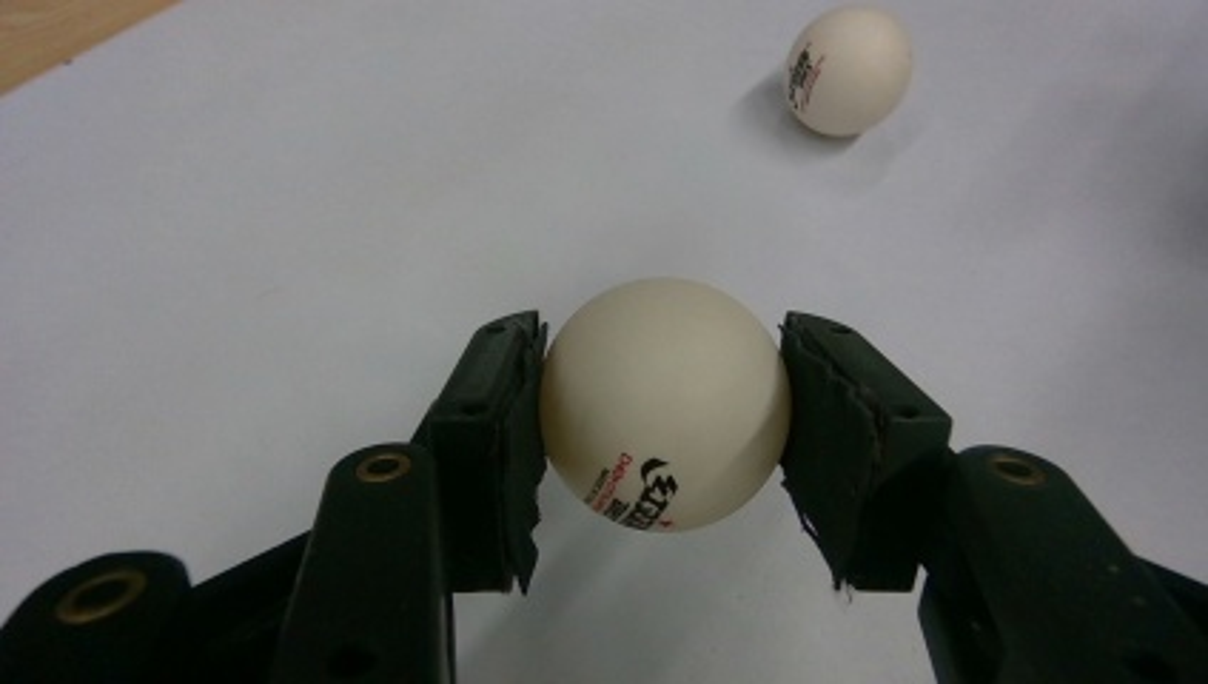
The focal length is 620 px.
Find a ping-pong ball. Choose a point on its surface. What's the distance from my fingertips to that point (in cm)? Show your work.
Where the fingertips would meet: pixel (656, 383), depth ≈ 11.4 cm
Ping-pong ball: pixel (850, 55), depth ≈ 18.9 cm
Forward = object depth − fingertip depth = 18.9 − 11.4 = 7.5 cm
Right of the fingertips ≈ 6.6 cm
Down from the fingertips ≈ -9.6 cm
Total distance = √(forward² + right² + down²) = √(7.5² + 6.6² + (-9.6)²) = 13.9 cm
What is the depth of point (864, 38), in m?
0.189
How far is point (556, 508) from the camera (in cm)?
15.9
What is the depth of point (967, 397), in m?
0.175
